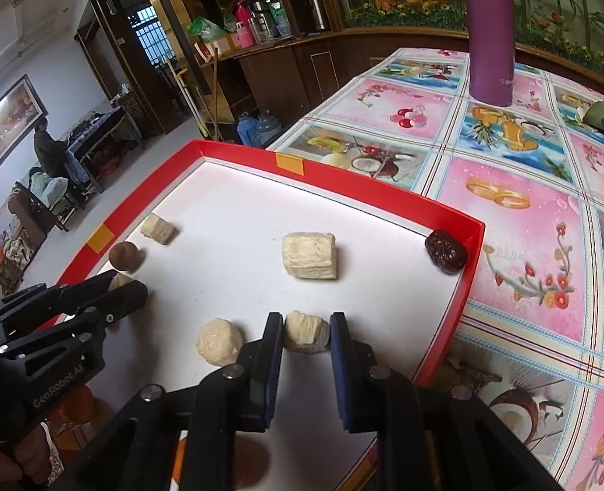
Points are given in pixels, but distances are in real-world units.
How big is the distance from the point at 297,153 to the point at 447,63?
1.167ft

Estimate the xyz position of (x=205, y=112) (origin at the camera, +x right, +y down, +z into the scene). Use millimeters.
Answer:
(-794, -1103, 1942)

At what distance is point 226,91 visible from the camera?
170.9cm

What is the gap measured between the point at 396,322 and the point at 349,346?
1.72 inches

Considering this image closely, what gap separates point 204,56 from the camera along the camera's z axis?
1420 mm

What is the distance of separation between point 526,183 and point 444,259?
0.409ft

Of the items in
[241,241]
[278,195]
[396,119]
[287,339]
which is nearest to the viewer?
[287,339]

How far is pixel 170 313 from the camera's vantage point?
15.5 centimetres

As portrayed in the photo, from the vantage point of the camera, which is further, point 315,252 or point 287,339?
point 315,252

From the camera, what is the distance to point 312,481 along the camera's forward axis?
0.084 metres

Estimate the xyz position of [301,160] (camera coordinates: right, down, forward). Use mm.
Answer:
(0, -58, 178)

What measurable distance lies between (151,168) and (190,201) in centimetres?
279.5

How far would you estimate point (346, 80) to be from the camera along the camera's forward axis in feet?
4.038

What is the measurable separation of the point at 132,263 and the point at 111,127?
3.629m

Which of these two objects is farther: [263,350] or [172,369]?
[172,369]

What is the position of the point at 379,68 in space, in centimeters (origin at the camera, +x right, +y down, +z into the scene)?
(12.5, -29.0, 35.8)

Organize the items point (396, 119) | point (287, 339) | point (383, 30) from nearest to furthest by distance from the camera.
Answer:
point (287, 339)
point (396, 119)
point (383, 30)

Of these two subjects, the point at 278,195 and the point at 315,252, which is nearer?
the point at 315,252

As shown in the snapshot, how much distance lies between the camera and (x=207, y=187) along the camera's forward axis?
23.1cm

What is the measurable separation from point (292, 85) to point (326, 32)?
1.178 ft

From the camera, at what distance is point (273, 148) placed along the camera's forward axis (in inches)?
9.88

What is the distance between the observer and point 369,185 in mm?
156

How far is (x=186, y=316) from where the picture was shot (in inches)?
5.95
